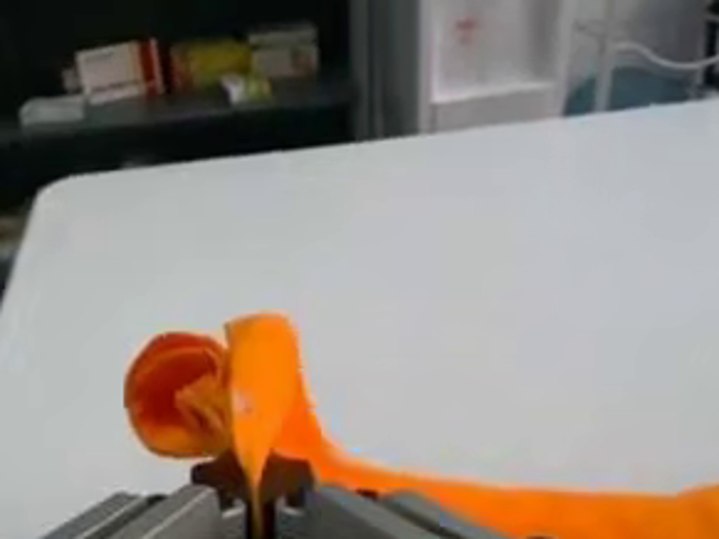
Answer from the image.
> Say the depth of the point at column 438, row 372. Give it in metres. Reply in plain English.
Looking through the camera, the point at column 438, row 372 is about 0.408 metres away.
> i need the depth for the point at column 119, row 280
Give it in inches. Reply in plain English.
The estimated depth of the point at column 119, row 280 from the camera is 19.0 inches.
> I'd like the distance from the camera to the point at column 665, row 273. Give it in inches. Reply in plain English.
Seen from the camera, the point at column 665, row 273 lies at a depth of 18.7 inches.
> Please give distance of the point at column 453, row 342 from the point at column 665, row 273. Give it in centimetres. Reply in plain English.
The real-world distance between the point at column 453, row 342 and the point at column 665, row 273 is approximately 13.1 centimetres.
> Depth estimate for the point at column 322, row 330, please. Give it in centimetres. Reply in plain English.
The z-distance from the camera to the point at column 322, row 330 is 43.7 centimetres.
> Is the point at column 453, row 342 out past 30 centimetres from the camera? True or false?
true
